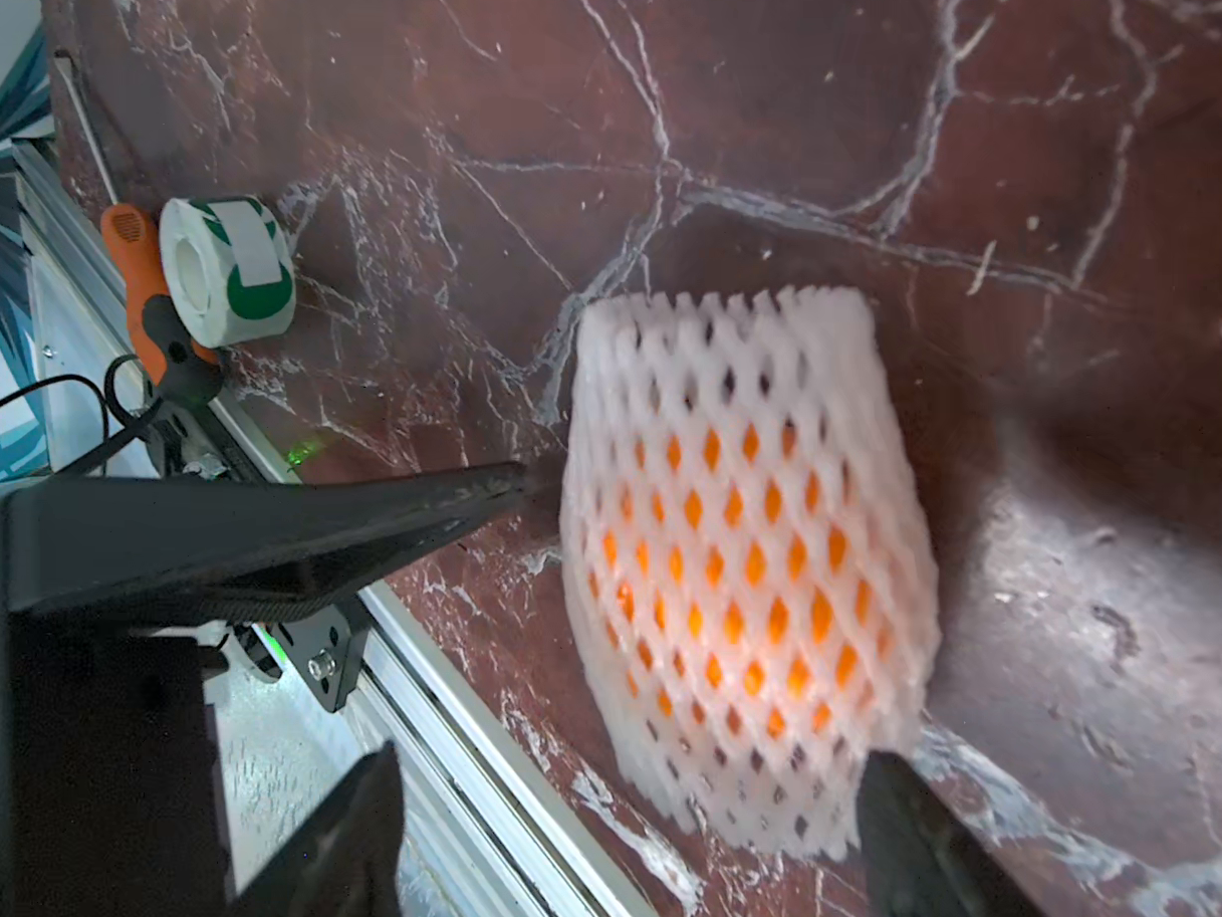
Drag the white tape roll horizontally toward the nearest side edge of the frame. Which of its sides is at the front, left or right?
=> Left
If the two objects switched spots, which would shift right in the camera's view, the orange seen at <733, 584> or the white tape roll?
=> The white tape roll
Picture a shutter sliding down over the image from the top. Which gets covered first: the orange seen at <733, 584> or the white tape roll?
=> The white tape roll
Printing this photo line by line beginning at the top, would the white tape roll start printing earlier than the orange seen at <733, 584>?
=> Yes
